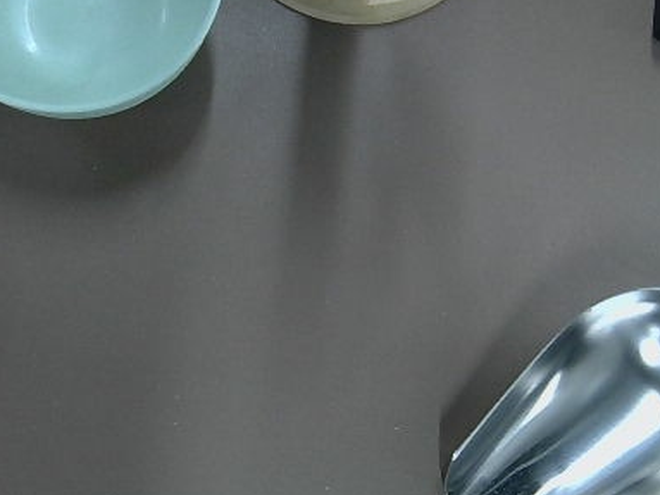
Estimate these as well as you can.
the spot at (271,414)–the spot at (631,181) distance (cm) = 21.5
camera depth of the spot at (226,64) (cm) = 39.4
the spot at (359,16) to the spot at (419,207) dist (cm) = 9.9
the spot at (359,16) camera distance (cm) = 40.3
the spot at (631,181) distance to camera (cm) = 41.3
the spot at (271,414) distance from lens (cm) = 37.2
real distance the spot at (52,387) to the spot at (226,64) (cm) = 17.6
